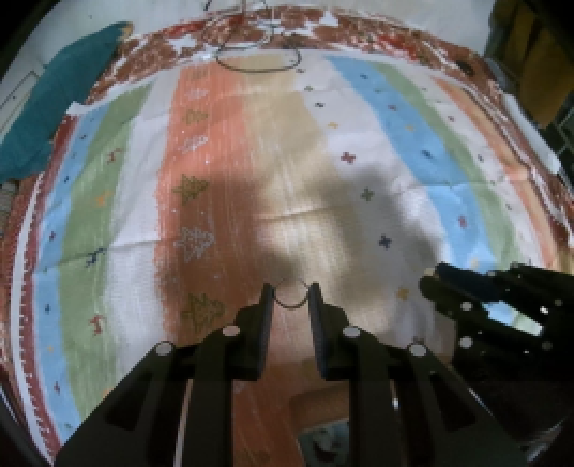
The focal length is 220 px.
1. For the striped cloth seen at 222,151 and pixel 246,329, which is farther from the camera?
striped cloth seen at 222,151
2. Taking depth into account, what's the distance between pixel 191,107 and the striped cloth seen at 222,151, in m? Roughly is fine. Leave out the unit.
0.12
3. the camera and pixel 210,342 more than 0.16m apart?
No
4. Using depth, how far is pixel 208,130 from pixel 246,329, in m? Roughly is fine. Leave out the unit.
0.27
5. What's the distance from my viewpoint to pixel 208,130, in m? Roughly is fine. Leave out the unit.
0.26
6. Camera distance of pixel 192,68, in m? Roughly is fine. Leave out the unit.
0.32
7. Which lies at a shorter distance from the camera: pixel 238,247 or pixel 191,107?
pixel 238,247
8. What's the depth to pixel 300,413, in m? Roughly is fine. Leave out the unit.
0.15
